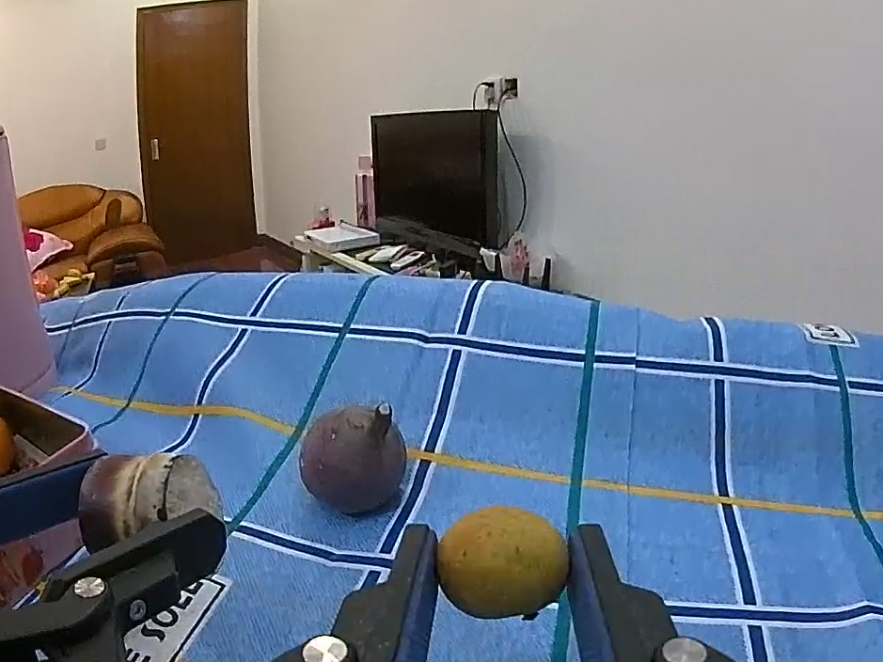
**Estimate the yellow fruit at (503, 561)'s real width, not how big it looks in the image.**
~2.6 cm.

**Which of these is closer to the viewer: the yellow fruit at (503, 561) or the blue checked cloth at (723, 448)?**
The yellow fruit.

